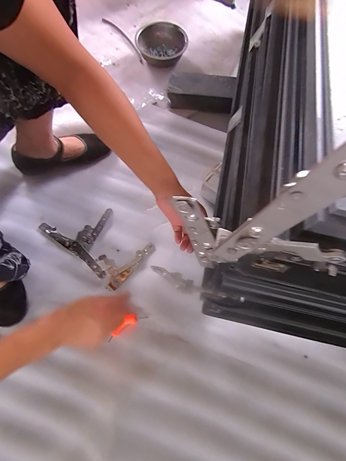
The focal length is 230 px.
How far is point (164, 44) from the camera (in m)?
0.792
